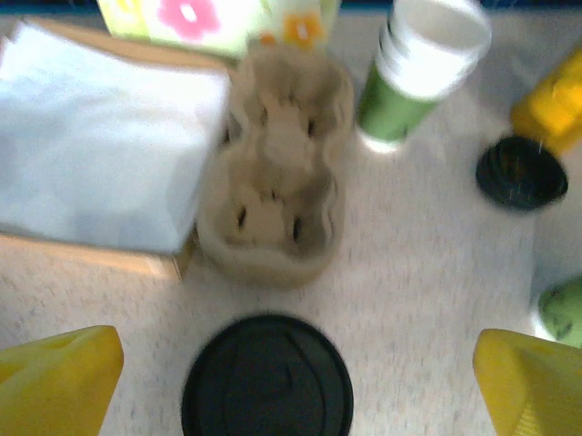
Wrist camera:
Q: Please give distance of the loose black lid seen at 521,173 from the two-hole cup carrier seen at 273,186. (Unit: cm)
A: Roughly 29.1 cm
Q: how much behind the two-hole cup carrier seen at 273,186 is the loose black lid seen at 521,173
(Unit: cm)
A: Roughly 9.6 cm
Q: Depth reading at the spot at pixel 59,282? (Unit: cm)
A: Roughly 29.1 cm
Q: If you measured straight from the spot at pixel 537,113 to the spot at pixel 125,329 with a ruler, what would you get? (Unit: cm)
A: Roughly 50.7 cm
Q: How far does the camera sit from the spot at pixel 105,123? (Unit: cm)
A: Roughly 32.3 cm
